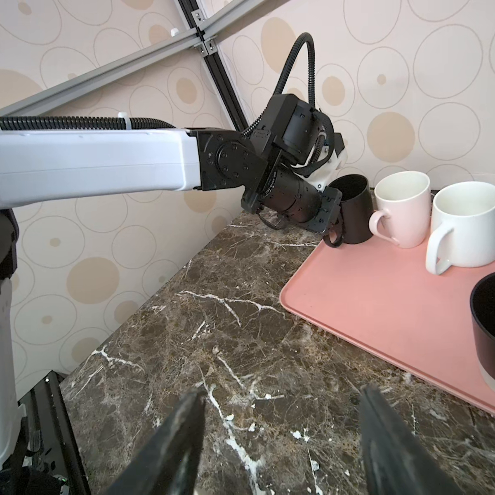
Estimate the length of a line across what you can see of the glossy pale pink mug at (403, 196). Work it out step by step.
Real span ≈ 11.4 cm
Edges: (396, 243), (407, 171)
Apparent span = √((407 - 396)² + (243 - 171)²) = 73 px
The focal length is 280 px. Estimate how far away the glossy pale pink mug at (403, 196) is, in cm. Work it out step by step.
Depth = focal length · real span / apparent span = 280 · 11.4 / 73 = 43.7 cm
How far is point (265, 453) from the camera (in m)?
0.33
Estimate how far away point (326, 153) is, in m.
0.39
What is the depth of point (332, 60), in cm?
57.5
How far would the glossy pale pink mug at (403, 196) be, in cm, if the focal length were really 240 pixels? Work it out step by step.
Depth = focal length · real span / apparent span = 240 · 11.4 / 73 = 37.5 cm
